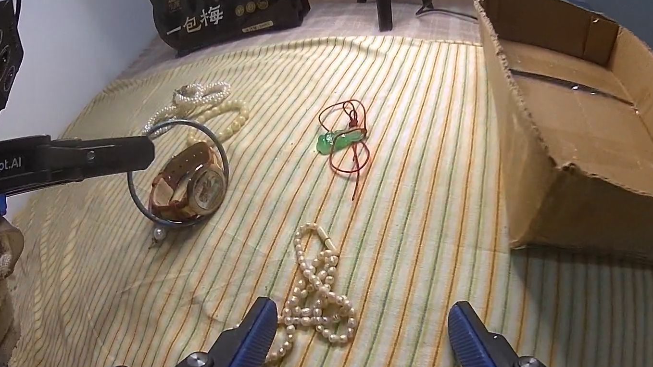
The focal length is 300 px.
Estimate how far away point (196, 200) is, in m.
0.161
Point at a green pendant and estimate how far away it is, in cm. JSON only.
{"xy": [353, 136], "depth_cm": 18.6}
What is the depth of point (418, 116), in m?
0.190
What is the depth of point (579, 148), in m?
0.153
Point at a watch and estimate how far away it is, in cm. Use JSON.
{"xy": [190, 189], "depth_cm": 15.7}
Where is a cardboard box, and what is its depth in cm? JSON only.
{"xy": [569, 89], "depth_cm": 18.7}
